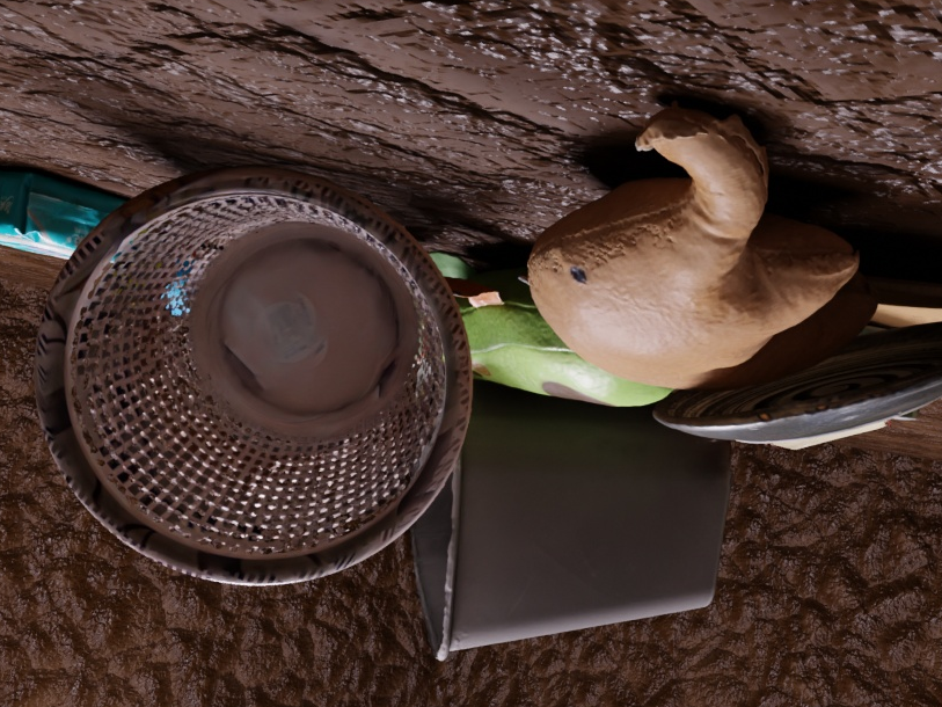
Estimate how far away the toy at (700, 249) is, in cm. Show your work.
Opposite edges: (648, 122), (845, 344)
True size ≈ 12.4 cm
Apparent size = √((845 - 648)² + (344 - 122)²) = 297 px
Focal length ≈ 1060 px
Depth = focal length × true size / apparent size = 1060 × 12.4 / 297 = 44.3 cm
